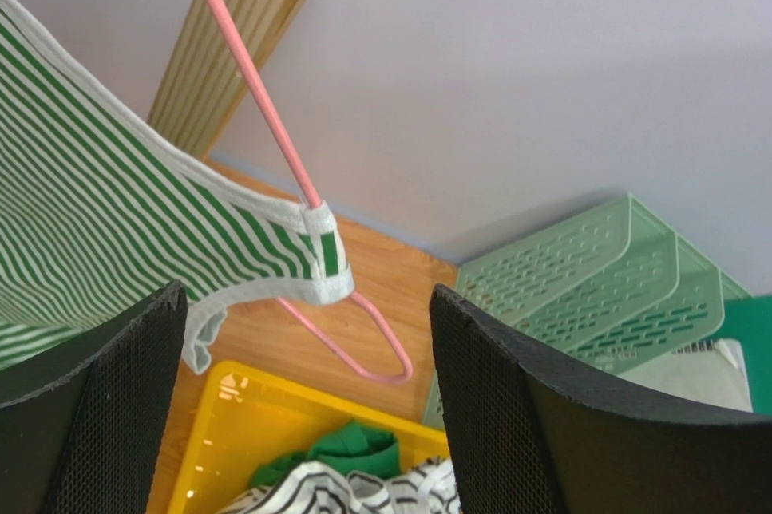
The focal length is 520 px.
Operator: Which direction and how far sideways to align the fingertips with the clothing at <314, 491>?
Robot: 5 millimetres right
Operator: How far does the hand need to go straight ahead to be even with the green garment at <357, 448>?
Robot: 93 millimetres
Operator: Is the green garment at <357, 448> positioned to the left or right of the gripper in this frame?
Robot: right
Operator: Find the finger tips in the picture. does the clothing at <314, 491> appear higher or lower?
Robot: lower
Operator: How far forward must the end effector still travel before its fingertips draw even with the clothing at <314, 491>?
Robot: 43 millimetres
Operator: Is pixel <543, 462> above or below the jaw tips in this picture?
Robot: below
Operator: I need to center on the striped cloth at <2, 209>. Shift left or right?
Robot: left
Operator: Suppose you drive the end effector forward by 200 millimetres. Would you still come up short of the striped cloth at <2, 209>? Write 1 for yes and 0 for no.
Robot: 0
